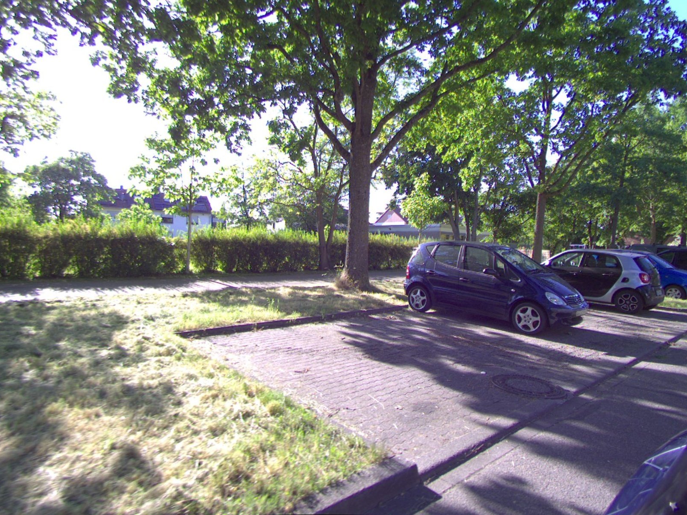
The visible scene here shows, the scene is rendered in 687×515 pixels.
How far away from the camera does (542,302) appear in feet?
25.8

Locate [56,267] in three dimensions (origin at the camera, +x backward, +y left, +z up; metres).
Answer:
(-13.14, 9.21, -0.30)

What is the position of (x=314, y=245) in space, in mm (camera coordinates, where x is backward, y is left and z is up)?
(-20912, 1472, 583)

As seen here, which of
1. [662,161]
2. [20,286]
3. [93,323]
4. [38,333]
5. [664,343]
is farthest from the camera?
[662,161]

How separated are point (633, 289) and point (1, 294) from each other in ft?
51.1

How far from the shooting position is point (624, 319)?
9.99 m

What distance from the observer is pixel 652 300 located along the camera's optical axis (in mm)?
10808

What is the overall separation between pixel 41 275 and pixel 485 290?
13197mm

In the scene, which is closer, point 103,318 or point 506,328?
point 103,318

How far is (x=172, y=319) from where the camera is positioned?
6.81 m

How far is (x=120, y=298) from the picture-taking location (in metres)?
9.51

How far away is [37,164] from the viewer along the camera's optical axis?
151 ft

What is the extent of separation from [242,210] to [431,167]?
34636 millimetres

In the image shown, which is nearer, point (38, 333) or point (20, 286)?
point (38, 333)

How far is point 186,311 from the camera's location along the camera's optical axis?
7221 millimetres

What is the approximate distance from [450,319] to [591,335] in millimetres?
2446

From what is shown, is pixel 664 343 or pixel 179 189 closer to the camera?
pixel 664 343

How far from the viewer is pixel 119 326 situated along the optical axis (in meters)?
6.18

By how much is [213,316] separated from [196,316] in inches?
14.3

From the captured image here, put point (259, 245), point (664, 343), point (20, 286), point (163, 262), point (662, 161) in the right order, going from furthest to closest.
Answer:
point (662, 161), point (259, 245), point (163, 262), point (20, 286), point (664, 343)

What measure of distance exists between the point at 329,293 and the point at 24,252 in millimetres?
9615

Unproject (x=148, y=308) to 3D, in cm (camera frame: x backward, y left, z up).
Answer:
(-821, 387, -98)

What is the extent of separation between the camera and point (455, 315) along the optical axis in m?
9.43
